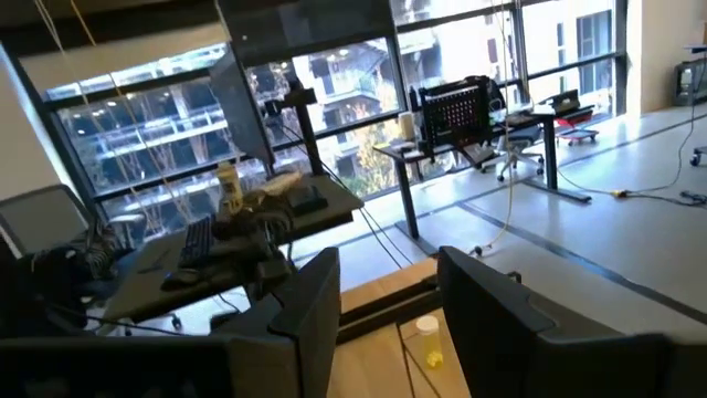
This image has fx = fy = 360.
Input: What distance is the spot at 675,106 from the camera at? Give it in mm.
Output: 4671 millimeters
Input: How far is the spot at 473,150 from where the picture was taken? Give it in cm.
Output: 391.6 centimeters
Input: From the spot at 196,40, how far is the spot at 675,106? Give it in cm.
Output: 581.8 centimeters
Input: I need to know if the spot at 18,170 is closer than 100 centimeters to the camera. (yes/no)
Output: no
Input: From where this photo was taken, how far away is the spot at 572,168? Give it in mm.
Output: 3569 millimeters
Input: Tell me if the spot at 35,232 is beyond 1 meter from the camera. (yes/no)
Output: yes
